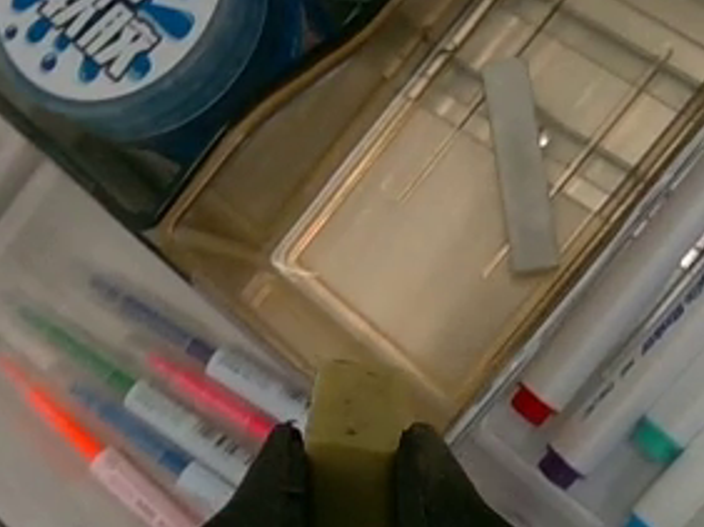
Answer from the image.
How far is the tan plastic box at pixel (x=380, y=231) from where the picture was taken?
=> 10.9 inches
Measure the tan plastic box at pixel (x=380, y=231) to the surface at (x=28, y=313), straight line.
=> 4.3 inches
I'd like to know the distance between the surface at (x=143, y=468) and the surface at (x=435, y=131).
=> 5.0 inches
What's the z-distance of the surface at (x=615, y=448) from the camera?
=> 9.7 inches
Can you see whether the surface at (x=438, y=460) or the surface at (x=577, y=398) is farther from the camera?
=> the surface at (x=577, y=398)
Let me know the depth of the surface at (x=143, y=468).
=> 11.0 inches
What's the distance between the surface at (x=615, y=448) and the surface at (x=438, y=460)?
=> 5.3 inches
